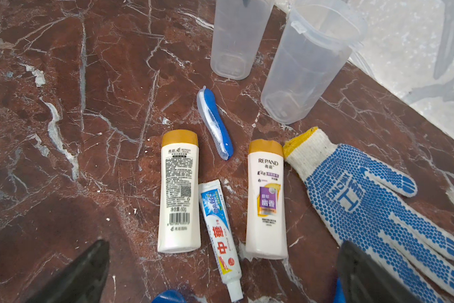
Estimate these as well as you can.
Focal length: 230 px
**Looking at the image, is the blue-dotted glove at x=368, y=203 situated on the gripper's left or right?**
right

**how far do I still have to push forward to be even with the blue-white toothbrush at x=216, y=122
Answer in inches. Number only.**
7.9

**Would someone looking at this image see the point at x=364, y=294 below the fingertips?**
yes

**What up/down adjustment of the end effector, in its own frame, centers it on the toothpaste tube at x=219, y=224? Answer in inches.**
4.0 down

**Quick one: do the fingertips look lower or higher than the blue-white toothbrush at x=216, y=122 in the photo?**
lower

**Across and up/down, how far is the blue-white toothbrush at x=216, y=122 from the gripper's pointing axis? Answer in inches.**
0.4 left and 1.9 down

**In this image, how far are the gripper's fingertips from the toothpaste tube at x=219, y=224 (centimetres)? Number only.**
14.1

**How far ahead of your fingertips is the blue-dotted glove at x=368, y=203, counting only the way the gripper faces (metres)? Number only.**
0.142

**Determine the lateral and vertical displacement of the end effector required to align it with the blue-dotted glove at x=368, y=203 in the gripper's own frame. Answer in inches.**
6.9 right and 4.7 down

